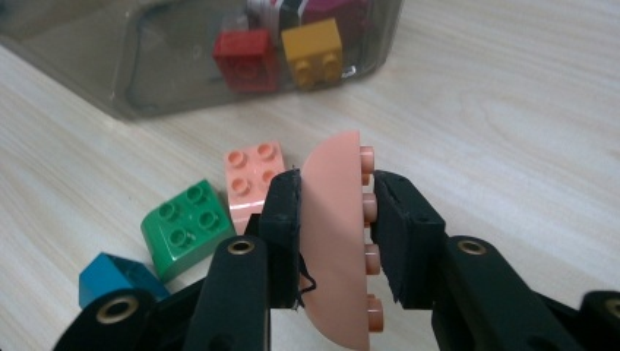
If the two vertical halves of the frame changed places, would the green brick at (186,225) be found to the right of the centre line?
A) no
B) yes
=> B) yes
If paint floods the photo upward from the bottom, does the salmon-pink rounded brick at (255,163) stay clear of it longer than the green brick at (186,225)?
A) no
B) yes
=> B) yes
